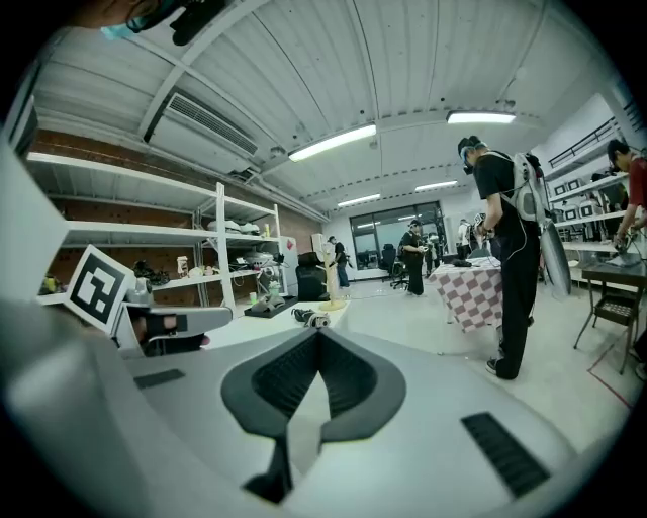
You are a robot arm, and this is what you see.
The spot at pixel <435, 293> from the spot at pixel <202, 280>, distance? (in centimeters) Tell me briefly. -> roughly 373 centimetres
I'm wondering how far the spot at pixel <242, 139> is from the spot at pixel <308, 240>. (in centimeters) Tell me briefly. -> 348 centimetres or so.
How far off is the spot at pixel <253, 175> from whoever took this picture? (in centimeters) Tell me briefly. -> I'd estimate 219 centimetres.
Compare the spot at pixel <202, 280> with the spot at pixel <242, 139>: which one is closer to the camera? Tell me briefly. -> That's the spot at pixel <202, 280>.
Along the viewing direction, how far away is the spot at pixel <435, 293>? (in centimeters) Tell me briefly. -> 264 centimetres or so.
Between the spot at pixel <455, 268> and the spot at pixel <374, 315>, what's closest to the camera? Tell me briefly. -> The spot at pixel <455, 268> is closer.
